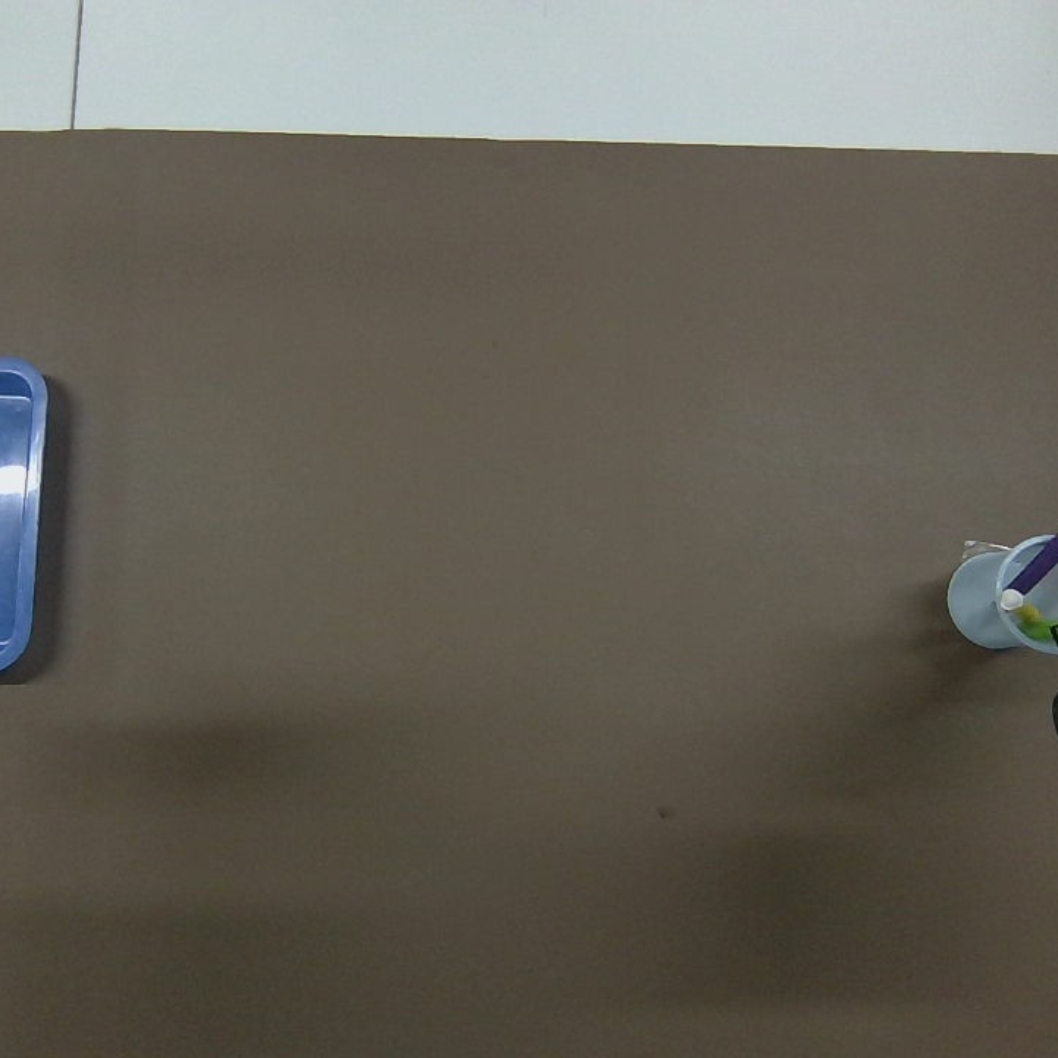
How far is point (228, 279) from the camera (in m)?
0.919
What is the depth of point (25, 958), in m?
0.819
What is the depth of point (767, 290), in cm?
92.5
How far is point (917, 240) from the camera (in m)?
0.928
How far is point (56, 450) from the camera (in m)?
0.879
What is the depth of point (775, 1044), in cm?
82.4
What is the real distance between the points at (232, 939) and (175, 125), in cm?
72.1
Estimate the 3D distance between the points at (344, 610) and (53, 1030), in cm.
40.9
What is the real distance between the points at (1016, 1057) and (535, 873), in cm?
41.9
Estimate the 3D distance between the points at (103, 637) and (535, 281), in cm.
49.5
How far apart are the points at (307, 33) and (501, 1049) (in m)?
0.918
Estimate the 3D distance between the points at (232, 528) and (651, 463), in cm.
37.4
